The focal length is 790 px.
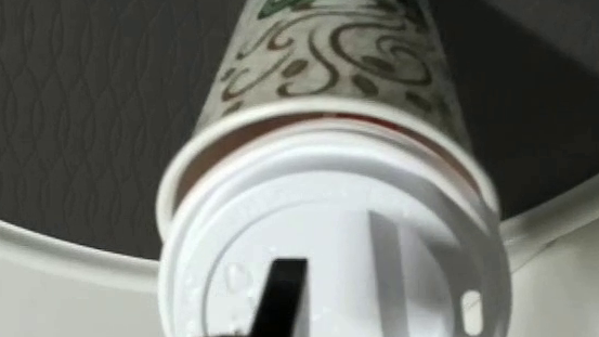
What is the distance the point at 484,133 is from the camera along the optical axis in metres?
0.328

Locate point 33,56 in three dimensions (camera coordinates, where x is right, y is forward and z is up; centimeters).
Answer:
(-10.0, 31.5, 4.2)

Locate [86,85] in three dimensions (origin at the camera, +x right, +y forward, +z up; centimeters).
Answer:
(-8.3, 32.3, 3.2)

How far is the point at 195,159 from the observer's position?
0.194 meters

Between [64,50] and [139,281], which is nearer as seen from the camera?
[64,50]

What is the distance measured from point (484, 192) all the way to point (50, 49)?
19.0cm

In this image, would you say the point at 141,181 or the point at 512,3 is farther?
the point at 141,181

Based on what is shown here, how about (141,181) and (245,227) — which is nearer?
(245,227)

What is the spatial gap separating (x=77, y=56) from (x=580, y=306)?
0.242 metres

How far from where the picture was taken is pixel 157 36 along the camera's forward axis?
30.6cm

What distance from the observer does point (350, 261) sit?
0.616 feet

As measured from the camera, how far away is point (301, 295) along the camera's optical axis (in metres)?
0.139

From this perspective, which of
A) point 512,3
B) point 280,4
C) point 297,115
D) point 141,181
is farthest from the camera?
point 141,181

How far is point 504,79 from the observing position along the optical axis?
309 mm

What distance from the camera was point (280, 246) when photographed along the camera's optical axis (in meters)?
0.188

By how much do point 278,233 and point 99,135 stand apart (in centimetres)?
17.5

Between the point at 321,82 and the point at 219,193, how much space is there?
0.035m

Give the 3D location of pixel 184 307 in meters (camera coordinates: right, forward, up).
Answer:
(-0.028, 0.195, -0.034)

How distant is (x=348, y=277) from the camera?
0.189m

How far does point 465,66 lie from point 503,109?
1.07 inches

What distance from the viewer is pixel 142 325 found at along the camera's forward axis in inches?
18.16

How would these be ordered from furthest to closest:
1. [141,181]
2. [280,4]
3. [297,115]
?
[141,181], [280,4], [297,115]

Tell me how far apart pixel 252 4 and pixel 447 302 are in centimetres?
11.0
